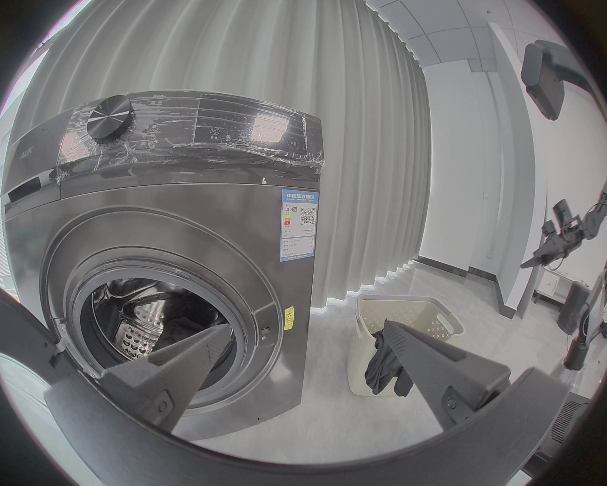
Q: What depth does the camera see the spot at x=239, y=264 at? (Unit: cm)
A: About 22.5 centimeters.
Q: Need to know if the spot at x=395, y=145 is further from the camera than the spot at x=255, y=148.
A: Yes.
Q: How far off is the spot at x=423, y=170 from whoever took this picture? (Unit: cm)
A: About 154.7 centimeters.
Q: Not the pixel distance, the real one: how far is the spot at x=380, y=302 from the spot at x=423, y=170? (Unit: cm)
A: About 178.7 centimeters.
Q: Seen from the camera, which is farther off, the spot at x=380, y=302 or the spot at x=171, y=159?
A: The spot at x=380, y=302.
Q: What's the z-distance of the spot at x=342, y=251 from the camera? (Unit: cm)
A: About 104.3 centimeters.
